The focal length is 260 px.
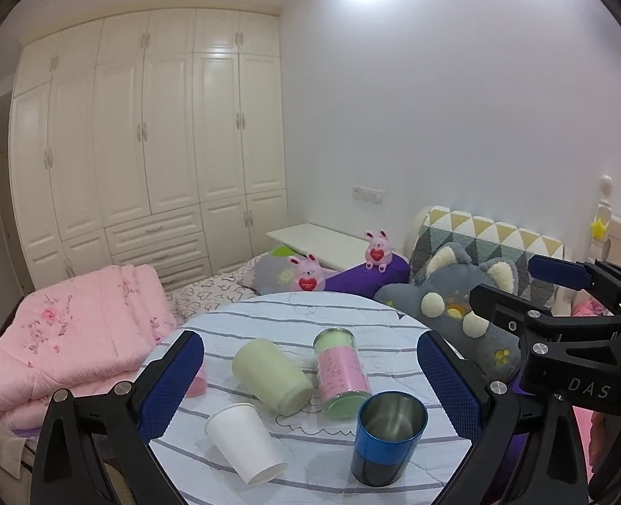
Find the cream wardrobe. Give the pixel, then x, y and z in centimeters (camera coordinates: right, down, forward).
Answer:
(146,148), at (-118.5, -75.7, 148.9)

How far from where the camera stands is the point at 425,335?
100 mm

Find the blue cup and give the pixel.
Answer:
(387, 441)

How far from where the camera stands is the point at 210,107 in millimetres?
1672

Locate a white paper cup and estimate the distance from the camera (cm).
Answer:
(247, 441), 21.3 cm

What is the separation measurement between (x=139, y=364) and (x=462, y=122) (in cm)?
158.3

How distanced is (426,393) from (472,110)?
114.9 centimetres

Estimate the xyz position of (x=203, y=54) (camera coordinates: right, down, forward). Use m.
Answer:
(-0.838, -1.570, 1.465)

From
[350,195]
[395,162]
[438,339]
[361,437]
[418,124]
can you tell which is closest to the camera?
[438,339]

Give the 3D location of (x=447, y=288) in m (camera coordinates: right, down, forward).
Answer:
(0.487, 0.123, 0.821)

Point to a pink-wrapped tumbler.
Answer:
(341, 371)

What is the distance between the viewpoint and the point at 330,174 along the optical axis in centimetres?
177.0

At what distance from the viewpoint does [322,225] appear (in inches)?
79.36

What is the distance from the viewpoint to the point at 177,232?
1.82 m

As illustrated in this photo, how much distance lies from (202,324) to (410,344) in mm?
414

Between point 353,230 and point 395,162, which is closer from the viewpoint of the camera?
point 395,162

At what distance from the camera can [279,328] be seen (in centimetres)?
48.9

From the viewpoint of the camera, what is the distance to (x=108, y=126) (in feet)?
4.10

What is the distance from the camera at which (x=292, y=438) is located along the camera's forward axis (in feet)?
0.87

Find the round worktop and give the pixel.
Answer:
[315, 498]

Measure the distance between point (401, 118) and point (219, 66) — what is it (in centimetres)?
148.6

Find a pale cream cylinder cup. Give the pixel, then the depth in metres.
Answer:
(272, 377), 0.303 metres

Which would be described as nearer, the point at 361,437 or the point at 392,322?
the point at 361,437
